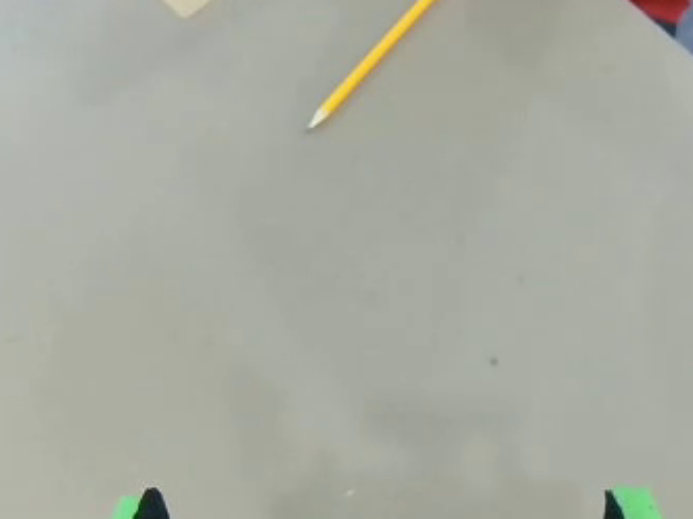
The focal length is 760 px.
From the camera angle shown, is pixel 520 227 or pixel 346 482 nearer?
pixel 346 482

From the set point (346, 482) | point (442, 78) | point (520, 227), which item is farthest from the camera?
point (442, 78)

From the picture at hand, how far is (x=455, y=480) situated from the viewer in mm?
416

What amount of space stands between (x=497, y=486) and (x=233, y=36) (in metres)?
0.34

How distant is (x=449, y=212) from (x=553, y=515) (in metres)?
0.19

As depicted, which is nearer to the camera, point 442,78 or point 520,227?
point 520,227

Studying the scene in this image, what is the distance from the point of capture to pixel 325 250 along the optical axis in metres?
0.46

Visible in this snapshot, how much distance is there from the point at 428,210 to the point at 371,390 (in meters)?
0.12

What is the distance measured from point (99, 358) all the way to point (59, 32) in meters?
0.25

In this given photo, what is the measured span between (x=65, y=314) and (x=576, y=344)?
12.48 inches

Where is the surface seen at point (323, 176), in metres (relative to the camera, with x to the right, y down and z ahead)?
(-0.015, -0.052, 0.473)

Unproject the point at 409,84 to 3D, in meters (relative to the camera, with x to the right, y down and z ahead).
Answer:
(0.040, -0.115, 0.487)

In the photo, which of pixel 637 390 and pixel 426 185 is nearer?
pixel 637 390

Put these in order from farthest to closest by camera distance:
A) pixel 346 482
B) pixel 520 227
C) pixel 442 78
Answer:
pixel 442 78 → pixel 520 227 → pixel 346 482

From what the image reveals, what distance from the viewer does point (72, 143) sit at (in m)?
0.50

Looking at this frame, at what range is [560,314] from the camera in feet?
1.44

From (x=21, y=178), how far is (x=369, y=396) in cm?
28.0

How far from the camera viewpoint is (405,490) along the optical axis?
41.6 centimetres

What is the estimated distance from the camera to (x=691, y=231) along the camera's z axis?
446 millimetres

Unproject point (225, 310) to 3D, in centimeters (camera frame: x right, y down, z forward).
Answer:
(-7.4, 3.1, 45.4)

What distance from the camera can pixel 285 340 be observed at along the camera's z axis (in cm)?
44.6

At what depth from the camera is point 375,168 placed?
47.3 cm

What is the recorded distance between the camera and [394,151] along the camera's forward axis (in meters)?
0.47
